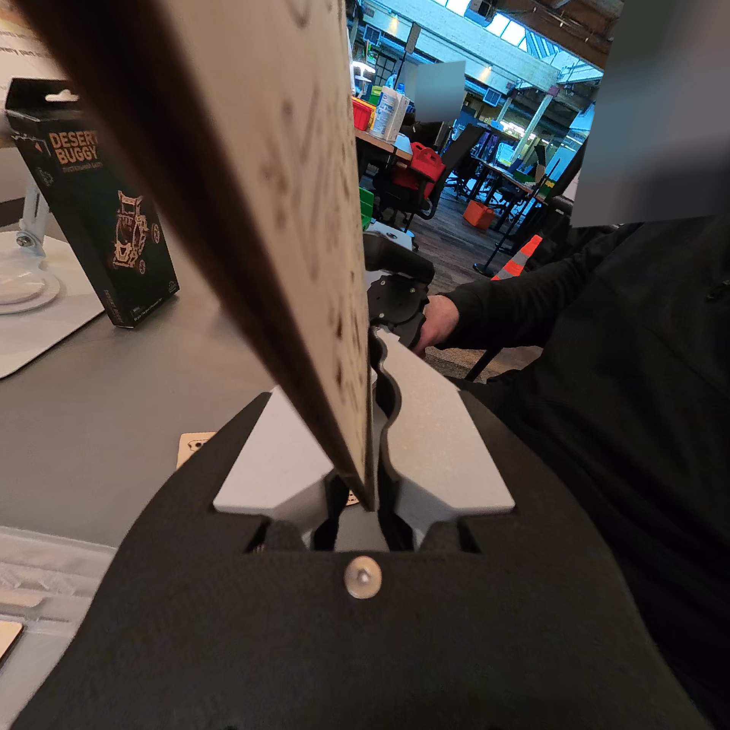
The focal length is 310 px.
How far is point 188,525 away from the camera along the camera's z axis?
0.060 m

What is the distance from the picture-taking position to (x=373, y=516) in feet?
0.939

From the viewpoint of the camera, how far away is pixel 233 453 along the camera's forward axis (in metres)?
0.075

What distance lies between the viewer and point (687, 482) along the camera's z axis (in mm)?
235

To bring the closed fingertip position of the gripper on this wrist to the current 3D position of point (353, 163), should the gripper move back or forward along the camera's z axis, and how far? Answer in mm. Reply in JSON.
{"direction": "back", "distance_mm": 54}

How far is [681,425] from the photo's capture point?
9.83 inches

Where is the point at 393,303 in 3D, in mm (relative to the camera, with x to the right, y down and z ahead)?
(31, -68, 337)

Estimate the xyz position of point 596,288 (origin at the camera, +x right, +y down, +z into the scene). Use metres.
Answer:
(0.273, -0.091, 0.361)

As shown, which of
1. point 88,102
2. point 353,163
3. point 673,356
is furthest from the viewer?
point 673,356

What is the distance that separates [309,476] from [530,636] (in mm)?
46

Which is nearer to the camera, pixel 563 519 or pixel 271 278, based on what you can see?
pixel 271 278

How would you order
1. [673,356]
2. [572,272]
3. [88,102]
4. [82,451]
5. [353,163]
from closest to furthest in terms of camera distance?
[88,102] < [353,163] < [82,451] < [673,356] < [572,272]

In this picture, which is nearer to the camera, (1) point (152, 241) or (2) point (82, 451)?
(2) point (82, 451)

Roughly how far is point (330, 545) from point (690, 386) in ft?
1.074

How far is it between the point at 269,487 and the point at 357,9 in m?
7.569

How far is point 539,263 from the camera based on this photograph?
2304 mm

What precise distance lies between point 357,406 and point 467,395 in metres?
0.040

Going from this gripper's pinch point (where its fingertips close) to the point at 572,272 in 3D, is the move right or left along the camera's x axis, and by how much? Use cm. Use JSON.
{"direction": "right", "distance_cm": 29.3}

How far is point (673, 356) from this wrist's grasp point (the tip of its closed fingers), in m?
0.300

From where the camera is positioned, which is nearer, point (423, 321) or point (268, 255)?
point (268, 255)

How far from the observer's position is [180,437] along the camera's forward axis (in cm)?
27.6

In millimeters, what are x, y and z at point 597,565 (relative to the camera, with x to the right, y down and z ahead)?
(41, 35, 54)

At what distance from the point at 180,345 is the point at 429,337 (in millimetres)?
287

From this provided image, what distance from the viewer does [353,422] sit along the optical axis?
2.57 inches

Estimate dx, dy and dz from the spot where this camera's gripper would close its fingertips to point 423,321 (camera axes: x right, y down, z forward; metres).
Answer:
(0.062, -0.031, 0.173)

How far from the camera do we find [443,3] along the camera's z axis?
4723mm

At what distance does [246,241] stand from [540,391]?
0.419m
